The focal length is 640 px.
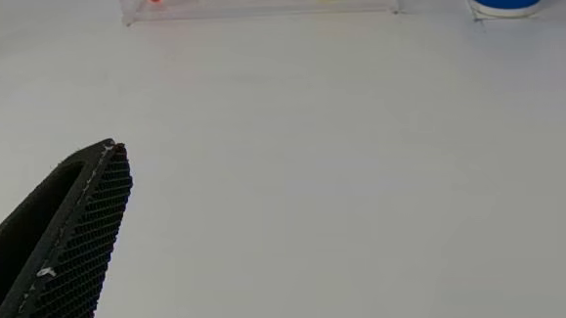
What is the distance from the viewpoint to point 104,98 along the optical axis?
1.501 feet

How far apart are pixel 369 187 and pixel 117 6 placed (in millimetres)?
355

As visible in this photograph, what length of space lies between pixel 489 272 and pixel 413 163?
9.2cm

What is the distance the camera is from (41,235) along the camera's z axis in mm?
102

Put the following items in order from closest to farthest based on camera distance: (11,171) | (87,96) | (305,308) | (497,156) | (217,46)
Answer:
1. (305,308)
2. (497,156)
3. (11,171)
4. (87,96)
5. (217,46)

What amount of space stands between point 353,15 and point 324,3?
0.029 metres

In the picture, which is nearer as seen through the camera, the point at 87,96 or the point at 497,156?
the point at 497,156

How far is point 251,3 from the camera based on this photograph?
0.563m

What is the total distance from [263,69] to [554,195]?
0.229 m

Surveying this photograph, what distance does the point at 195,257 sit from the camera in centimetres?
31.5

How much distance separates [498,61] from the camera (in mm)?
460

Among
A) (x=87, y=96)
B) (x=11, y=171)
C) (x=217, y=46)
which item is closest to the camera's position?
(x=11, y=171)

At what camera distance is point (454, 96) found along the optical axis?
1.394 ft

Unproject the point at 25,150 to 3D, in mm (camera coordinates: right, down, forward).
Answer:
(-161, -5, 409)

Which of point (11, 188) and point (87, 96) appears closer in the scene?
point (11, 188)

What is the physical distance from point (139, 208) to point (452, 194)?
17.0 centimetres

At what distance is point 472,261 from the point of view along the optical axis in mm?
298

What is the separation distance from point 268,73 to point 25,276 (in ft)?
1.267

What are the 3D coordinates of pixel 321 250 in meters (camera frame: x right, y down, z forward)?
(0.019, 0.045, 0.313)

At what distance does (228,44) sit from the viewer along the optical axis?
20.18 inches

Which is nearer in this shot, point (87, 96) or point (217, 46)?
point (87, 96)

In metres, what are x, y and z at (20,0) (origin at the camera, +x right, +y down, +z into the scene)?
(-0.250, -0.151, 0.628)

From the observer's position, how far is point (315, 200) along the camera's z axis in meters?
0.346
